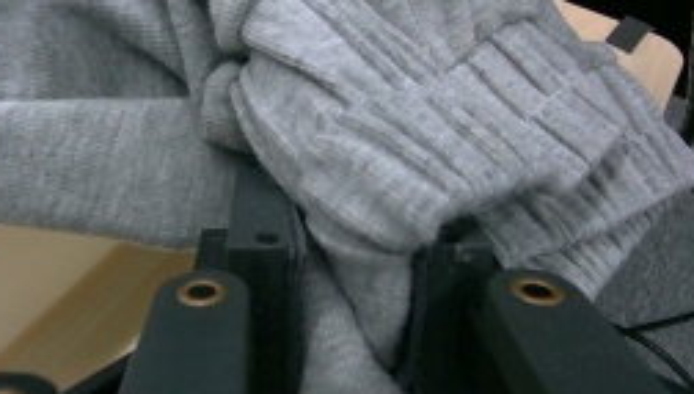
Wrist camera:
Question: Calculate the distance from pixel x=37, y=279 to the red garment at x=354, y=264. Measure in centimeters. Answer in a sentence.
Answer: I can't find the red garment in this picture.

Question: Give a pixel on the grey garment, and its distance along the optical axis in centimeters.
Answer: x=362, y=100, 9.1cm

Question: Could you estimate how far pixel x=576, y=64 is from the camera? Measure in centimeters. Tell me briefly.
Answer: Somewhere near 13.9cm.

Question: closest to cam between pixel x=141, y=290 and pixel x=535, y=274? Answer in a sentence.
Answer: It looks like pixel x=535, y=274 is nearer.

